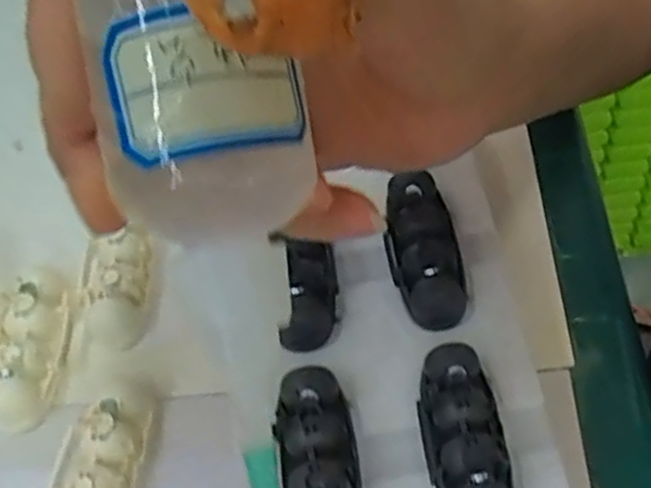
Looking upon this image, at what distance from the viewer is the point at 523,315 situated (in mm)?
269

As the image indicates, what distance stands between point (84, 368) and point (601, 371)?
18.9 centimetres

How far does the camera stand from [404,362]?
0.833 feet

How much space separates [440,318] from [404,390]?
0.028m

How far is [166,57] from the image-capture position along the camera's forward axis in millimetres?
133

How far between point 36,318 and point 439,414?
0.152 m

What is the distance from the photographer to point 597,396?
10.12 inches

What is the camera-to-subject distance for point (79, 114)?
6.00 inches

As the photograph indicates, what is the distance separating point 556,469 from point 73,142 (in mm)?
159

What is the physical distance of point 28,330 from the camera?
0.958 feet

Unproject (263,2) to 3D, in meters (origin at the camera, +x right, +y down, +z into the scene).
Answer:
(-0.008, -0.033, 0.116)

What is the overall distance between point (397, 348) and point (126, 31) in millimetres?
150

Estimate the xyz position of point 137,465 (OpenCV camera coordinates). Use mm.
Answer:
(-60, 73, 259)

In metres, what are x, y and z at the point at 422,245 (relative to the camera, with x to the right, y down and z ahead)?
(0.035, 0.001, 0.267)

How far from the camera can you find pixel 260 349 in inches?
5.74

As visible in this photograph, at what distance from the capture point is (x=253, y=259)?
0.469ft

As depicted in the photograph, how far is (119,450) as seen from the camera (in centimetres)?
25.8
